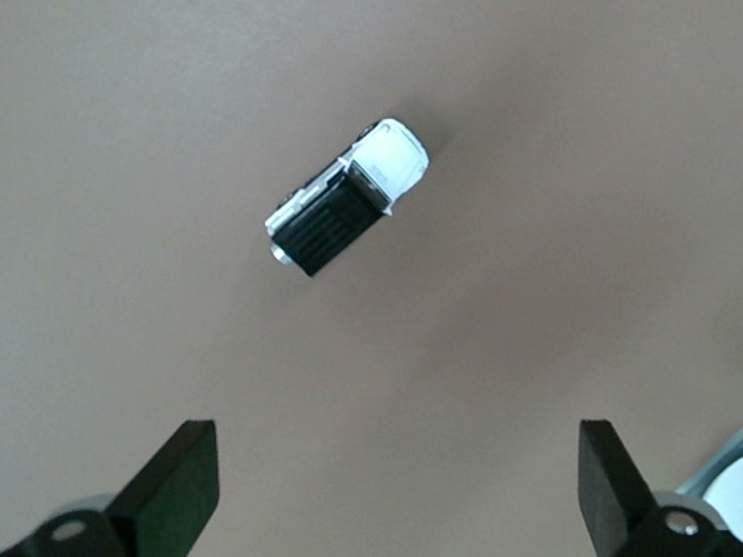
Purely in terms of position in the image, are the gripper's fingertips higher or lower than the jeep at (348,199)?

Lower.

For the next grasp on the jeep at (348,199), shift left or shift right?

Left.

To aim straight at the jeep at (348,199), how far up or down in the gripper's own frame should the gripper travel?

Up by 4.0 cm.

